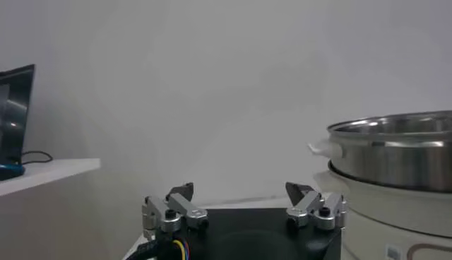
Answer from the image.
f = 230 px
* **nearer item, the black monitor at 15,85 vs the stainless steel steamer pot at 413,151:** the stainless steel steamer pot
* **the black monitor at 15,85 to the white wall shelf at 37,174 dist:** 40.8 centimetres
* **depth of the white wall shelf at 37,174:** 38.0 centimetres
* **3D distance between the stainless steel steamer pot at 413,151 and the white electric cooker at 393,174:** 3.7 centimetres
